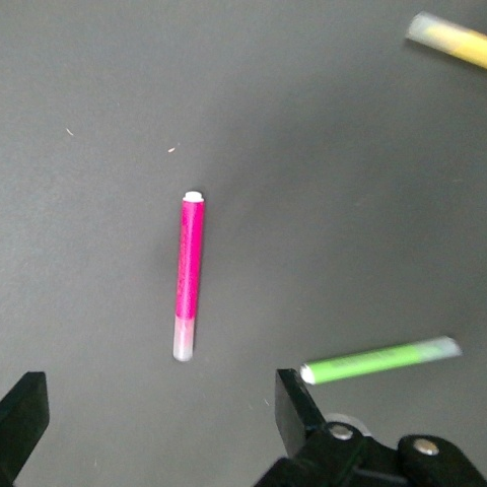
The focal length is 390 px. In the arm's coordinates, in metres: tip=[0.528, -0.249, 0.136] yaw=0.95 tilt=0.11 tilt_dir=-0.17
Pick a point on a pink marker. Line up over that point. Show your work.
Pink marker: pixel (189, 275)
Where the gripper would land: (165, 290)
Error right in the image ≈ 0.019 m
Error up in the image ≈ 0.013 m
Image right, in the arm's axes = (cos(yaw), sin(yaw)) = (cos(0.95), sin(0.95)) = (0.582, 0.813)
Image up, in the arm's axes = (-sin(yaw), cos(yaw)) = (-0.813, 0.582)
Move = error right * image right + error up * image up = 0.019 * (0.582, 0.813) + 0.013 * (-0.813, 0.582) = (0.000, 0.023) m
New position = tip + move = (0.528, -0.249) + (0.000, 0.023) = (0.528, -0.226) m
Distance to move = sqrt(0.000^2 + 0.023^2) = 0.023 m
Already lined up (within 0.02 m)? 0.023 >= 0.02, so no
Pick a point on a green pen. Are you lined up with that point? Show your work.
Green pen: pixel (378, 358)
Where the gripper would land: (165, 290)
Error right in the image ≈ 0.177 m
Error up in the image ≈ -0.064 m
Image right, in the arm's axes = (cos(yaw), sin(yaw)) = (cos(0.95), sin(0.95)) = (0.582, 0.813)
Image up, in the arm's axes = (-sin(yaw), cos(yaw)) = (-0.813, 0.582)
Move = error right * image right + error up * image up = 0.177 * (0.582, 0.813) + (-0.064) * (-0.813, 0.582) = (0.155, 0.107) m
New position = tip + move = (0.528, -0.249) + (0.155, 0.107) = (0.683, -0.142) m
Distance to move = sqrt(0.155^2 + 0.107^2) = 0.188 m
Lined up (within 0.02 m)? 0.188 >= 0.02, so no
